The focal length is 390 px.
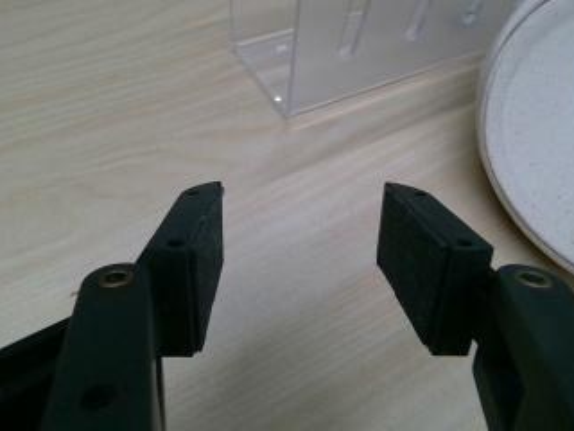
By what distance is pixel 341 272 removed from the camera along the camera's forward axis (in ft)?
0.50

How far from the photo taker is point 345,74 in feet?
0.63

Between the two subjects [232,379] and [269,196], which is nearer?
[232,379]

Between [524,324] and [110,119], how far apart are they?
0.19 meters

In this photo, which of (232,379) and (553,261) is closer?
(232,379)

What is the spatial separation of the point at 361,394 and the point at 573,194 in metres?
0.12

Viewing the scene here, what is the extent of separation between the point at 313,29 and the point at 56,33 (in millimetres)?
159

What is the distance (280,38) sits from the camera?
228mm

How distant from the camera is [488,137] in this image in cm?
16.6

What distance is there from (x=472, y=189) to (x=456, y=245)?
0.12 meters

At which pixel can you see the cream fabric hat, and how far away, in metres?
(553, 207), 0.159 metres

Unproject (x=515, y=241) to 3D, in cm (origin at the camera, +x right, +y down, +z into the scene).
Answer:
(9.8, 1.1, 16.8)

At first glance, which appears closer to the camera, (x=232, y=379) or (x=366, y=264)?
(x=232, y=379)

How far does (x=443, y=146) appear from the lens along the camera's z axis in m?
0.20

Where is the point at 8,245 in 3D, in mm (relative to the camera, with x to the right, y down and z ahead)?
(-108, 12, 148)

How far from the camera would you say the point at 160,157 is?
177 millimetres

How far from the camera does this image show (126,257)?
149 millimetres

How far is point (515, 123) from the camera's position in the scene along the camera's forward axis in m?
0.17
